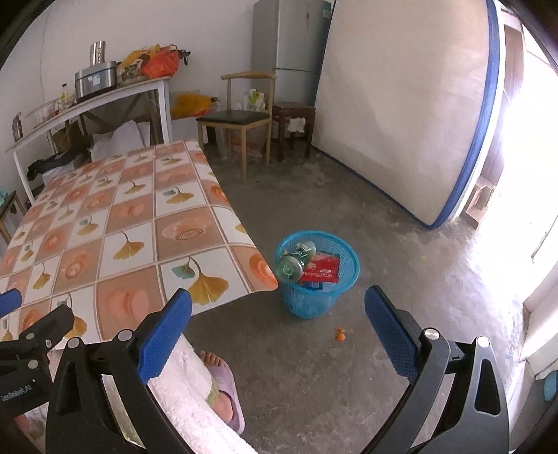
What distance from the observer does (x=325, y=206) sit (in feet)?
3.921

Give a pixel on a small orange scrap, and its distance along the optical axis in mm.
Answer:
(339,335), 624 mm

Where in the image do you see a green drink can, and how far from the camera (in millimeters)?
[291, 267], 514 millimeters

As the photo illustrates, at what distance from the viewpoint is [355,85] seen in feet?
4.200

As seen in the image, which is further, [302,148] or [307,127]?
[302,148]

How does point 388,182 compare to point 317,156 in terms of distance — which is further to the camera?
point 317,156

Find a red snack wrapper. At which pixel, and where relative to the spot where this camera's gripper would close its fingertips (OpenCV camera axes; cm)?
(323, 269), offset (13.5, 7.7, 48.3)

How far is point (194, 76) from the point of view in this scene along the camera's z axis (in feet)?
5.638

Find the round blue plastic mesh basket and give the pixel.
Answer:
(344,276)

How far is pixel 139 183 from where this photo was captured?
1.296ft

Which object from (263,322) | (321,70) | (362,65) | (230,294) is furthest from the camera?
(321,70)

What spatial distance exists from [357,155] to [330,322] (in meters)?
1.262

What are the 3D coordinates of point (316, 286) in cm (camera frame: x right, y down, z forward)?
(11.2, 15.5, 58.1)

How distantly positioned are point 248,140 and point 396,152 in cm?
110.9

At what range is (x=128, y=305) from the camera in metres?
0.189

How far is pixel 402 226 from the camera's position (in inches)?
43.52

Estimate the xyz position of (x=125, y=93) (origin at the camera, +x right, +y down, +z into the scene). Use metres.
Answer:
(-0.748, -0.678, 0.701)

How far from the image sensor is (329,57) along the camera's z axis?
1.390 m

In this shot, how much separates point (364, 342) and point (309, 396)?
26.1cm

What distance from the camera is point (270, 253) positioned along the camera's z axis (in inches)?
35.79

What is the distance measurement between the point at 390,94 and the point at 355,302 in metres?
1.296
